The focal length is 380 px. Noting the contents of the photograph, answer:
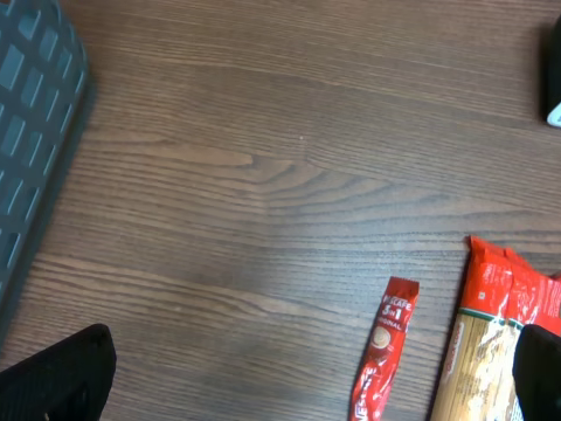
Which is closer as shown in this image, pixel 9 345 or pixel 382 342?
pixel 382 342

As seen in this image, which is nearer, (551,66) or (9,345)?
(9,345)

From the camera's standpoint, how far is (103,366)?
0.309ft

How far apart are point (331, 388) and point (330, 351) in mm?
30

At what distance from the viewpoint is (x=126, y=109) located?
0.370m

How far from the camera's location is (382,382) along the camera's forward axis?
301mm

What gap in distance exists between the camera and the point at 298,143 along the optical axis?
359mm

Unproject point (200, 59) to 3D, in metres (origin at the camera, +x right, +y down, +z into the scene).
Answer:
(-0.078, -0.150, 0.381)

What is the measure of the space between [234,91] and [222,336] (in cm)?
22.6

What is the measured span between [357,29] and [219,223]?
0.243m

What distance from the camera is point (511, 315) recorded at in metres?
0.293

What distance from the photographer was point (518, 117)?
0.361 metres

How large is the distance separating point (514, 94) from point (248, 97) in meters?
0.269

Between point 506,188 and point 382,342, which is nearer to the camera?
point 382,342

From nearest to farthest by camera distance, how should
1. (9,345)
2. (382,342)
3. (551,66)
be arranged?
(382,342), (9,345), (551,66)

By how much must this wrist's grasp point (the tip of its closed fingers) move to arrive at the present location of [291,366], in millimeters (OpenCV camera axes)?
(3, 97, 222)

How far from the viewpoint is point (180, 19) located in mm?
392

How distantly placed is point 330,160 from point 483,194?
148mm

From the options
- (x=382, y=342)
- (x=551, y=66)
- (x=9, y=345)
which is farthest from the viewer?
(x=551, y=66)

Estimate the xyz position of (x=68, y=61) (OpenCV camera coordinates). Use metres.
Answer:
(-0.162, -0.114, 0.302)

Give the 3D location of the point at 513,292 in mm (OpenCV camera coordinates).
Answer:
(192, 68, 296)

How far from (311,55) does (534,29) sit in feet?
0.798

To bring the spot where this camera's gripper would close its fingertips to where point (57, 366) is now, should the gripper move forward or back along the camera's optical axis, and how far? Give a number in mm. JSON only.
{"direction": "back", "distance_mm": 17}

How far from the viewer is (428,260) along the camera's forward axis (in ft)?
1.090

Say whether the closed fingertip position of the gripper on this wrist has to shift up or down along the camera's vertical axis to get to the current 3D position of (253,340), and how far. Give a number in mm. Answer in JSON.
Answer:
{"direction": "down", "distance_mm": 76}

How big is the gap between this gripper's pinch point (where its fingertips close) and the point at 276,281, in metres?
0.239

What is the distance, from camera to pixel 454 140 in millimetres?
356
